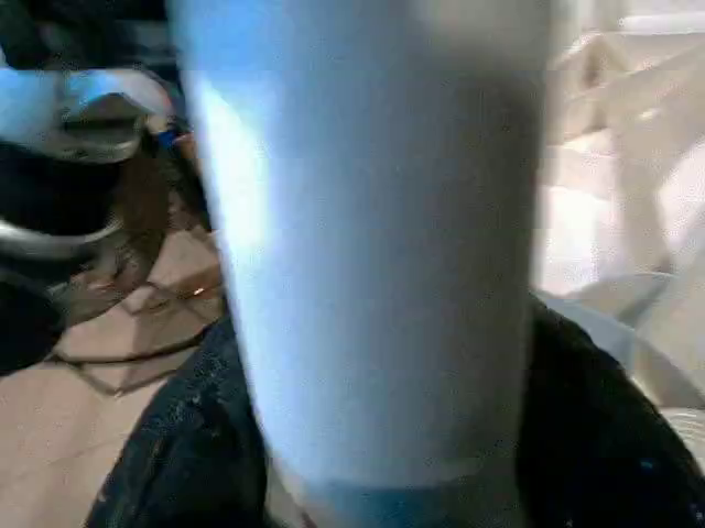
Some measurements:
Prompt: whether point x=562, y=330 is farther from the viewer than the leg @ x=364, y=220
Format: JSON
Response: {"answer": true}

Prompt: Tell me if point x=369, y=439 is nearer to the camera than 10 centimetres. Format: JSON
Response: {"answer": true}

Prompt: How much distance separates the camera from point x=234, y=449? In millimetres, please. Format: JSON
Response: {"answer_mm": 65}

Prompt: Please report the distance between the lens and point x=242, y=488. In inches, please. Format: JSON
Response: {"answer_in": 2.5}

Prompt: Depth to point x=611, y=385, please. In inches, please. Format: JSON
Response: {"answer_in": 2.7}

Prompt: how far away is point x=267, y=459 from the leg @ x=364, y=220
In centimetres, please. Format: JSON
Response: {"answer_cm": 4.5}

